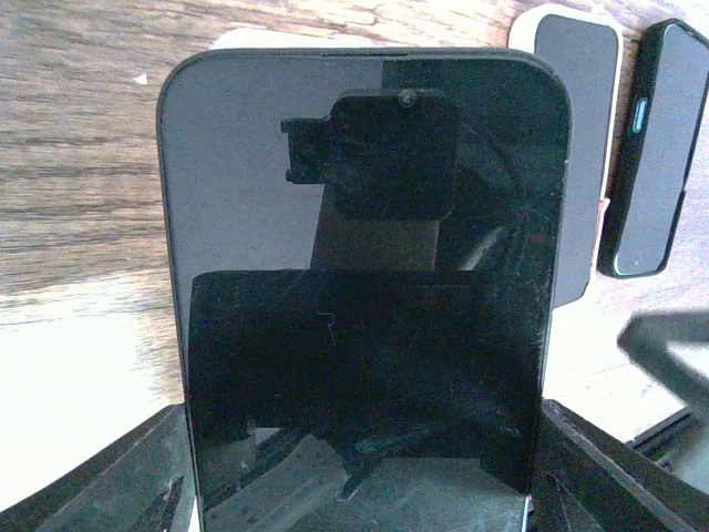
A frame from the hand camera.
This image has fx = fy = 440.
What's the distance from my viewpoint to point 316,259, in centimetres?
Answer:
Around 7.8 cm.
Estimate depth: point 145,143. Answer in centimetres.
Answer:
About 12.9 cm from the camera.
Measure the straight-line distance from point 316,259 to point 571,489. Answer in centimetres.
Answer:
Best guess: 6.2 cm.
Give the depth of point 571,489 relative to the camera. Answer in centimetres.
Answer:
7.7 cm, roughly.
